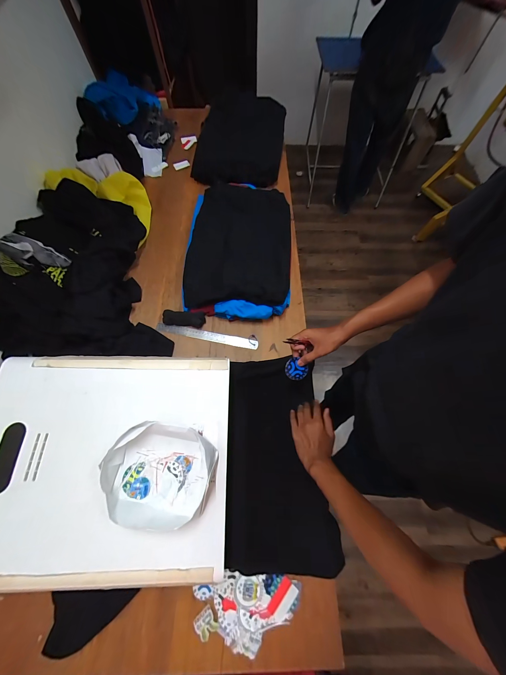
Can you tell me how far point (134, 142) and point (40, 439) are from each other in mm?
1120

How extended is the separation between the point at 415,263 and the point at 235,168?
1.707 meters

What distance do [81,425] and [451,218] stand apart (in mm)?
742

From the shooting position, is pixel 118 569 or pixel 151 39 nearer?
pixel 118 569

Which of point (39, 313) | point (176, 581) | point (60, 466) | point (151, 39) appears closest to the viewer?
point (176, 581)

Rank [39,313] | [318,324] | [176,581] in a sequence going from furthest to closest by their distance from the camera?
[318,324] → [39,313] → [176,581]

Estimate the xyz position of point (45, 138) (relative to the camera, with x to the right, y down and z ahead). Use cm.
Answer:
(-82.0, -78.3, 92.4)

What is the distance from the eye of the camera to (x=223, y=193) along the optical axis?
878 mm

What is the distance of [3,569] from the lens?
1.272ft

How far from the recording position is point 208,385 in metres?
0.520

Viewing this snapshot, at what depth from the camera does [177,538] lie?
0.411 metres

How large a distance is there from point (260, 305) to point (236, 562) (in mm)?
620

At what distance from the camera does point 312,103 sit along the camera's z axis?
2.071m

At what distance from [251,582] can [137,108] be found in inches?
66.85

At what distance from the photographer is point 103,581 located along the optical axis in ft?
1.290

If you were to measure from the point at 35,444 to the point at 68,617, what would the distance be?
37.9 centimetres

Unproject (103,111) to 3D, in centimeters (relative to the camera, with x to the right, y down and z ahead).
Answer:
(-61.8, -93.1, 96.5)

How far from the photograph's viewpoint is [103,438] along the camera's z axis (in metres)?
0.474

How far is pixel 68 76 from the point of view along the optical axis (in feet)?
3.056

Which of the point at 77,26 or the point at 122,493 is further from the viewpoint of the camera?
the point at 77,26

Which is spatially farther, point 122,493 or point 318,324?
point 318,324

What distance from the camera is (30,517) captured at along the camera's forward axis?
1.368 ft

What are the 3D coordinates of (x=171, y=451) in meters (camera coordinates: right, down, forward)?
(-0.160, 0.223, 0.458)
